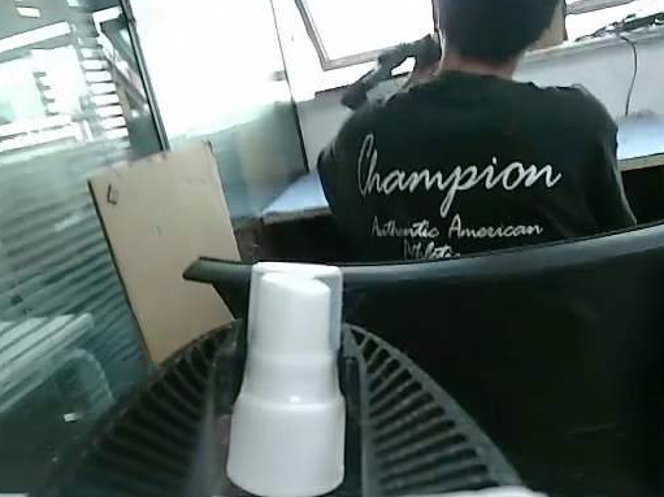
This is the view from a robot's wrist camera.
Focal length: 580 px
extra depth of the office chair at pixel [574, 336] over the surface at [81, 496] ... 442 millimetres
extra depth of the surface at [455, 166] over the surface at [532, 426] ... 191 millimetres
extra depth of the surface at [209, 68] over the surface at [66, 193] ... 483 millimetres
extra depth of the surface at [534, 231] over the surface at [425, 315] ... 235 millimetres
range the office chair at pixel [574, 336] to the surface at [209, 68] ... 1294 millimetres
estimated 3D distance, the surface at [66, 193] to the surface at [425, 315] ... 802 millimetres
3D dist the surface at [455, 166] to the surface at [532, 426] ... 349 millimetres
